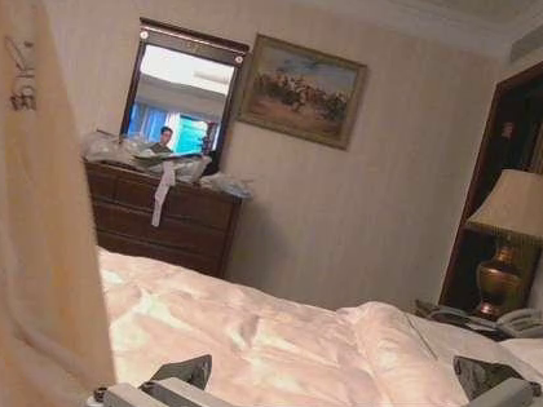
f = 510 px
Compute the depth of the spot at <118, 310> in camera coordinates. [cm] 111 centimeters
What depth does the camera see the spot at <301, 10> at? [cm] 370 centimeters
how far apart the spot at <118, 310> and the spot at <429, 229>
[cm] 303 centimeters
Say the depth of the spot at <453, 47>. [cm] 371 centimeters
